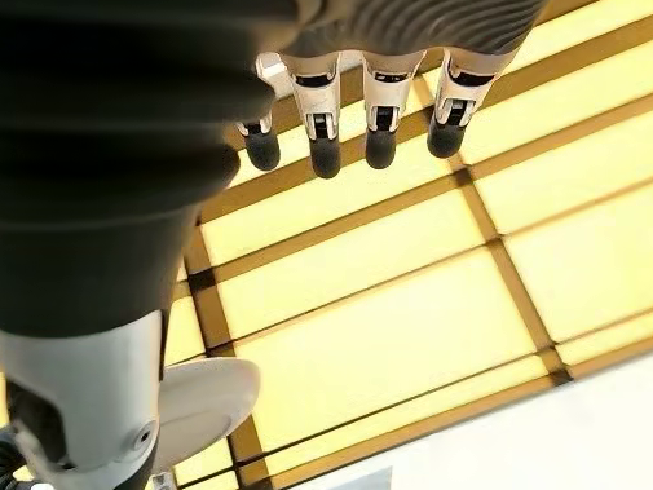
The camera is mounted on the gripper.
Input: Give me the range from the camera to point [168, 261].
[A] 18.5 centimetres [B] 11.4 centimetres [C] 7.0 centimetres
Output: [B]
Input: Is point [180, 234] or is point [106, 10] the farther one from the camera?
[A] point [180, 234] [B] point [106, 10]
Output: [A]
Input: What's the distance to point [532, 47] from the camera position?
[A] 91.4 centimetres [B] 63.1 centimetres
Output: [A]
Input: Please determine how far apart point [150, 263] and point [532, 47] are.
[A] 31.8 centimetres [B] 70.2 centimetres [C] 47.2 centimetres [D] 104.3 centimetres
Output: [D]
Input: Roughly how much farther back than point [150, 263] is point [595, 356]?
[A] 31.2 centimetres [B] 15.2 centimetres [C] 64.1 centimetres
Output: [C]
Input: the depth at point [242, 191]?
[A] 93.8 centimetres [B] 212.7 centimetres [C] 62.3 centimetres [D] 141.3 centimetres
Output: [A]
